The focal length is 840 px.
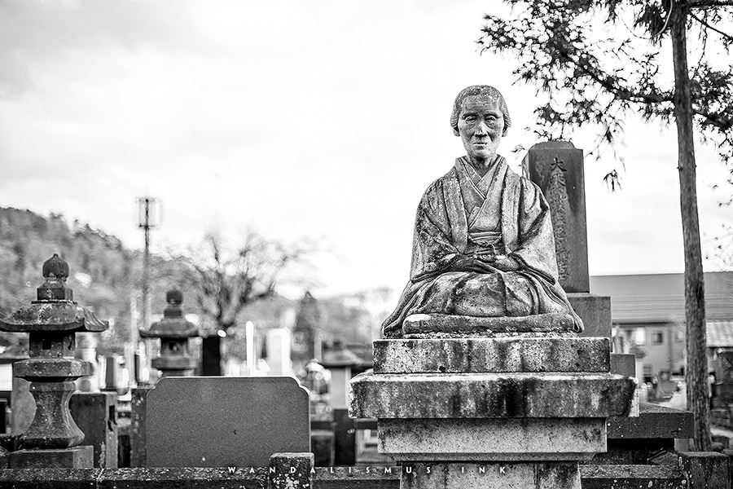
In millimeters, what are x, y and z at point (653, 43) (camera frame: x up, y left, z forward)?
(2958, -4229, 12352)

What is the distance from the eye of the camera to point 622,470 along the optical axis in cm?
692

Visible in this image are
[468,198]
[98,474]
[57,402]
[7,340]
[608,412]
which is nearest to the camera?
[608,412]

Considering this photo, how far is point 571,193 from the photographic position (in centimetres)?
1169

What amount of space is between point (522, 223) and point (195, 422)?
4.99 meters

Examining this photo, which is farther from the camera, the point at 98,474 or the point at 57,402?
the point at 57,402

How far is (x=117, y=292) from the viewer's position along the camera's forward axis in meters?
49.3

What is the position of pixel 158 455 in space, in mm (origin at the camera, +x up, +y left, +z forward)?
(-2286, 2251, 9070)

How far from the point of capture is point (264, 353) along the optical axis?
140ft

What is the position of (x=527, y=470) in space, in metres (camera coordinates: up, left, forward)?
(-1.28, -0.91, 4.77)

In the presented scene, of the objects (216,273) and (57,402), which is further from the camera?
(216,273)

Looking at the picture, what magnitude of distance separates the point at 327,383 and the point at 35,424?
94.6 ft

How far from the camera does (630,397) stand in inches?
179

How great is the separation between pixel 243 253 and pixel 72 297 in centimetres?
3061

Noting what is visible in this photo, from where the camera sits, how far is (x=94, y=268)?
49188 millimetres

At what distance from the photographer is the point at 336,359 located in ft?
69.6

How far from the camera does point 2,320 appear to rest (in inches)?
410

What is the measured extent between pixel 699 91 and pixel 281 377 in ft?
25.6

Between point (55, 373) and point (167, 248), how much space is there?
33915 millimetres

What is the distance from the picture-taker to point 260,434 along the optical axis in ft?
29.5

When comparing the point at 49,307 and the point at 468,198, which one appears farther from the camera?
the point at 49,307

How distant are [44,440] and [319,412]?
12963 mm

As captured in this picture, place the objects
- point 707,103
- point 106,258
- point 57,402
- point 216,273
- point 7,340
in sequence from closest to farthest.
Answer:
point 57,402 → point 707,103 → point 7,340 → point 216,273 → point 106,258
